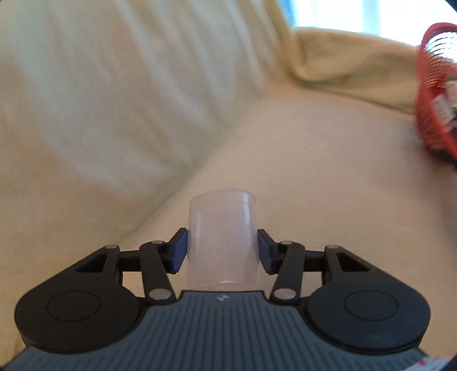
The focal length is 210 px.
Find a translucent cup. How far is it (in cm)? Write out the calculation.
Pixel: (222, 246)
Edge pixels: (187, 240), (257, 239)
Size in pixels = √((257 − 187)² + (240 − 239)²) = 70 px
True size ≈ 4.3 cm
Distance = focal length × true size ÷ size in pixels = 210 × 4.3 ÷ 70 = 12.9 cm
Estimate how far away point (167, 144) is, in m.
0.265
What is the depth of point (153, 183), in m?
0.264
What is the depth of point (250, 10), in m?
0.301
